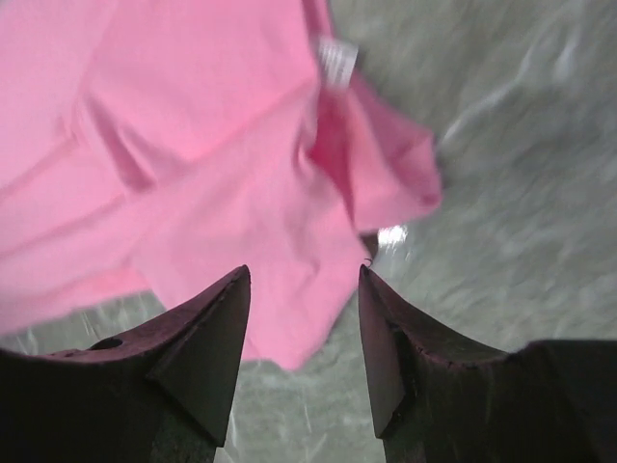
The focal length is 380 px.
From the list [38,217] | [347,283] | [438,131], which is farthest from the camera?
[38,217]

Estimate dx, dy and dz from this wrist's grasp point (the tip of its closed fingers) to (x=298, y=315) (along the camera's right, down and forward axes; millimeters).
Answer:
(-7, 43, 120)

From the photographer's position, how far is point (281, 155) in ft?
0.714

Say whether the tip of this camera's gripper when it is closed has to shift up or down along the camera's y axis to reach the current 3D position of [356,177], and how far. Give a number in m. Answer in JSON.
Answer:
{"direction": "up", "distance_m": 0.047}

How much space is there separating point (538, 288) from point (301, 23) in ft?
0.618

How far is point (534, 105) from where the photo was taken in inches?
6.89

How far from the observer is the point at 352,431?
295 mm

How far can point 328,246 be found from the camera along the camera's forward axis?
0.778ft

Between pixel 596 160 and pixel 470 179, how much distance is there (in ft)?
0.180

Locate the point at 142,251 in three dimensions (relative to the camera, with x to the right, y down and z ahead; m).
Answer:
(-0.136, 0.017, 0.295)

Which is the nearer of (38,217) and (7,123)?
(7,123)

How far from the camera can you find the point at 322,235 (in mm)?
235

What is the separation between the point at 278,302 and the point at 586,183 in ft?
0.643

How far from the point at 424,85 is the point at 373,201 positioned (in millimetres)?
65

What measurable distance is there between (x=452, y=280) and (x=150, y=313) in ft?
0.826

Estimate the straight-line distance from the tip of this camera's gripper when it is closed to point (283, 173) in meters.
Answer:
0.090

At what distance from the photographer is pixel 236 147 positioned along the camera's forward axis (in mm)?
226

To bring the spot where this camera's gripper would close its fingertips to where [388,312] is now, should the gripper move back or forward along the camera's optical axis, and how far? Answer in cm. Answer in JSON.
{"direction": "back", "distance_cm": 5.2}

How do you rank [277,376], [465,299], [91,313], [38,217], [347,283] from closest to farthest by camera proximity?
[465,299] → [347,283] → [277,376] → [38,217] → [91,313]

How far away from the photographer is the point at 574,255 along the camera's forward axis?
0.631 feet

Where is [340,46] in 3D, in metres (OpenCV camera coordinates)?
(0.012, -0.093, 0.193)

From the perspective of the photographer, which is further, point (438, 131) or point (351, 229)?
point (351, 229)

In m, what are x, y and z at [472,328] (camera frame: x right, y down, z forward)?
(0.094, 0.059, 0.227)

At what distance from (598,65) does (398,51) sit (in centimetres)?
8.6

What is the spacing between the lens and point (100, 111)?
259mm

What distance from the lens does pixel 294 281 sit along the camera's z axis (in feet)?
0.849
